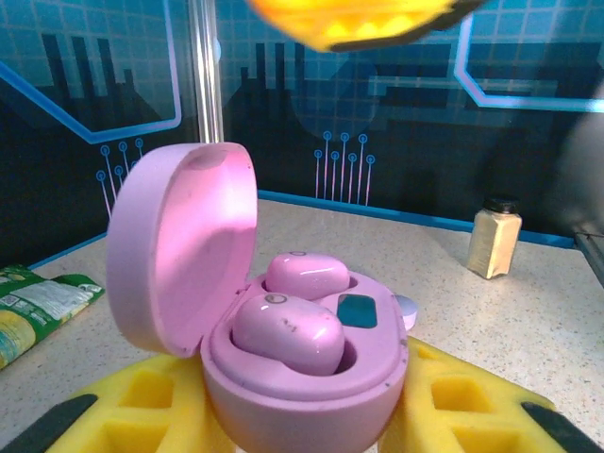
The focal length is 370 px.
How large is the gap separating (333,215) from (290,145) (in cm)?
19.6

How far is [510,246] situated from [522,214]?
0.222 m

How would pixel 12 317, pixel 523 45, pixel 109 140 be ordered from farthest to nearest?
pixel 109 140 → pixel 523 45 → pixel 12 317

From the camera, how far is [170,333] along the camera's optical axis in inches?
2.46

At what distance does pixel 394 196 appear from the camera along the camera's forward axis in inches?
28.62

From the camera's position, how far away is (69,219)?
574 mm

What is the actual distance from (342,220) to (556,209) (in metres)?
0.364

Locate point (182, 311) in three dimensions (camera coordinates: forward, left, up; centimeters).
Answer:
(7.0, 2.3, -1.6)

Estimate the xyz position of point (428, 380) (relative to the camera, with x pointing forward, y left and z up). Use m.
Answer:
(0.068, -0.024, -0.029)

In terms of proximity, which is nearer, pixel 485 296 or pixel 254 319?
pixel 254 319

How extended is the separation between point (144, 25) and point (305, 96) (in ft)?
1.026

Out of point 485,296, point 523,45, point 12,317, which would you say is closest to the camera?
point 12,317

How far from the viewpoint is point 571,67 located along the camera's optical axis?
0.545m

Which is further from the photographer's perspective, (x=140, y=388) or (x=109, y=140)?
(x=109, y=140)

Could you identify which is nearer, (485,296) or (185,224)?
(185,224)

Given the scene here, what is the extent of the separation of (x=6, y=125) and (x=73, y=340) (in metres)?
0.311

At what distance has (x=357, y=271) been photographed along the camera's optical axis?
498mm

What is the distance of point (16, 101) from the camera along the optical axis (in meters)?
0.483

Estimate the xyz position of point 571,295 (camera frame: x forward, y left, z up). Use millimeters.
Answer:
(446, -331, -86)

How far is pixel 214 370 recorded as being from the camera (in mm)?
62

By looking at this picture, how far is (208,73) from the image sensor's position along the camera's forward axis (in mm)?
773

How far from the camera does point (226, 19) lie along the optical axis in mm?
737

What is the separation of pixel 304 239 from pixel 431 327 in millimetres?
256
